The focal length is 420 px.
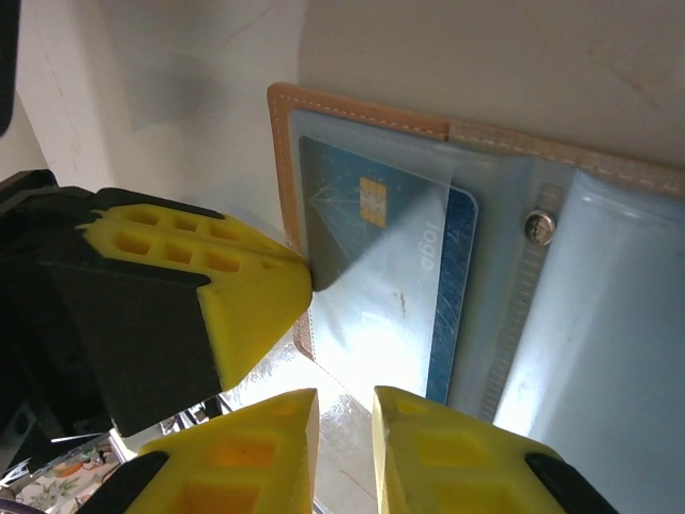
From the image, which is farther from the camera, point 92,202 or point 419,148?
point 92,202

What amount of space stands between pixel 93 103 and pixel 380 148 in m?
0.250

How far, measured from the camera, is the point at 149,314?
104 mm

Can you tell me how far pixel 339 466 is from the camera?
199 mm

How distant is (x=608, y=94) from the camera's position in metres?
0.063

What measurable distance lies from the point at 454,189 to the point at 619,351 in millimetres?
40

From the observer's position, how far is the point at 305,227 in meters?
0.129

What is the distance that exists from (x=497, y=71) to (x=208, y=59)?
0.350 feet

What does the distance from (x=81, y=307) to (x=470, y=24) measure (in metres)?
0.104

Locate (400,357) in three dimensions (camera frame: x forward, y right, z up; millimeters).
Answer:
(119, 17, -28)

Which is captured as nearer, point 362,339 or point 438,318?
point 438,318

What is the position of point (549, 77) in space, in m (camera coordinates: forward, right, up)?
(0.068, 0.034, 0.029)

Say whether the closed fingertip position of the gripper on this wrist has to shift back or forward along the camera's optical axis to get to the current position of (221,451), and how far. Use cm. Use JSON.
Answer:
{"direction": "back", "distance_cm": 2.4}

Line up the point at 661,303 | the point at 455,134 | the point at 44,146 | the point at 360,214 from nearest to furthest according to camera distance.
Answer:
the point at 661,303 < the point at 455,134 < the point at 360,214 < the point at 44,146

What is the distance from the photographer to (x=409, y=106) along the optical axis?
0.091 m

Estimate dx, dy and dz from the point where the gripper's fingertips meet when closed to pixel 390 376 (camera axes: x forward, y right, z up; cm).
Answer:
(3.4, 1.4, -0.3)

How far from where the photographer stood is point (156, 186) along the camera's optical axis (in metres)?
0.237

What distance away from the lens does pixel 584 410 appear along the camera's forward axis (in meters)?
0.077

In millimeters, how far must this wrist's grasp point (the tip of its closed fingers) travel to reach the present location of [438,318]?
30

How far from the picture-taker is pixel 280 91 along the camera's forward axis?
11.9 cm

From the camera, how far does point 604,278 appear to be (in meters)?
0.066

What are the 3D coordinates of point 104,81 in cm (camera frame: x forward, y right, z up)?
(23.5, -13.3, 9.9)

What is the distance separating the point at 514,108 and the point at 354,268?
0.059 m

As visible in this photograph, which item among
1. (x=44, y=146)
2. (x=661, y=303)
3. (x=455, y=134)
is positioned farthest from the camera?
(x=44, y=146)

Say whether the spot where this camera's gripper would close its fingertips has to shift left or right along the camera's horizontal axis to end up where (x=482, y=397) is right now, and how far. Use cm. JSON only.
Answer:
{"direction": "right", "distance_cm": 3.2}

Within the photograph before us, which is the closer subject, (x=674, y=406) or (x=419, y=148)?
(x=674, y=406)
